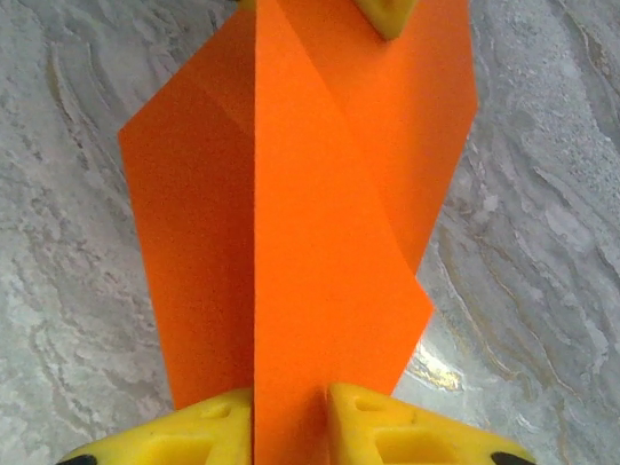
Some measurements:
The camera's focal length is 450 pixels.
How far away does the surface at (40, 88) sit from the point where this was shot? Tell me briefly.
The distance from the camera to the surface at (40, 88) is 122 millimetres.
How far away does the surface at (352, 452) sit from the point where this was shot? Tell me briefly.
The distance from the camera to the surface at (352, 452) is 65 millimetres.
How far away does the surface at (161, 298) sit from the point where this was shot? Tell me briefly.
The distance from the camera to the surface at (161, 298) is 112 millimetres.
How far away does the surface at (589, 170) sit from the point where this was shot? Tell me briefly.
The distance from the camera to the surface at (589, 170) is 200 millimetres.
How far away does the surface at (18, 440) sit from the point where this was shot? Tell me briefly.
The distance from the camera to the surface at (18, 440) is 91 millimetres.
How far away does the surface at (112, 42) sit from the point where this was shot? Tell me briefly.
The distance from the camera to the surface at (112, 42) is 136 millimetres.
